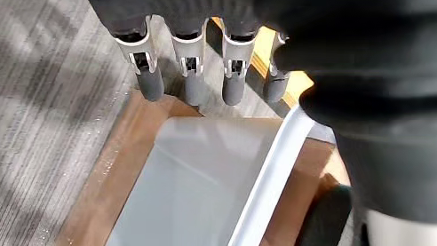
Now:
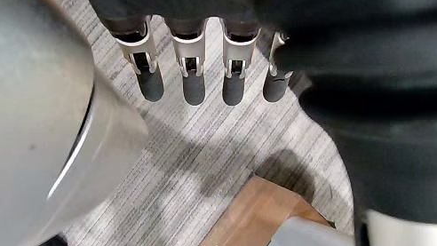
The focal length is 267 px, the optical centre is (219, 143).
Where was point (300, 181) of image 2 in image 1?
hidden
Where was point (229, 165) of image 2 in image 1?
[102, 82]
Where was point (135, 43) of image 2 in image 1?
on the gripper
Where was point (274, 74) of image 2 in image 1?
on the gripper
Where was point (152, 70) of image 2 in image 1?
on the gripper
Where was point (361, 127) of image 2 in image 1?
on the gripper
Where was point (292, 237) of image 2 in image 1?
[169, 134]
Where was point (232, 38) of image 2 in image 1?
on the gripper
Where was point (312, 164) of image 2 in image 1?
hidden
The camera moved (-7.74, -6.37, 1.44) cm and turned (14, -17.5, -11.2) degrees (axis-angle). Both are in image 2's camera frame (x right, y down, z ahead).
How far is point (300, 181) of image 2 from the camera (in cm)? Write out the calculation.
Match in image 1: hidden, so can't triangulate
Estimated depth ≈ 74.9 cm
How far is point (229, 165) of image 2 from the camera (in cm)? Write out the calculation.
Match in image 1: (102, 82)
Lens distortion: small
Corrected for the turn = (102, 82) rotated by (-14, 17.5, 11.2) degrees = (198, 139)
Parallax in x = 198 - 229 = -31 px
Pixels from centre = 198 - 219 = -21 px
Depth = (focal length * move right - pixels from centre * move ahead) / parallax = (267 * (-7.74) - (-21) * 1.44) / (-31) = (-2066.58 - (-30.24)) / (-31) = -2036.34 / (-31) = 65.7 cm
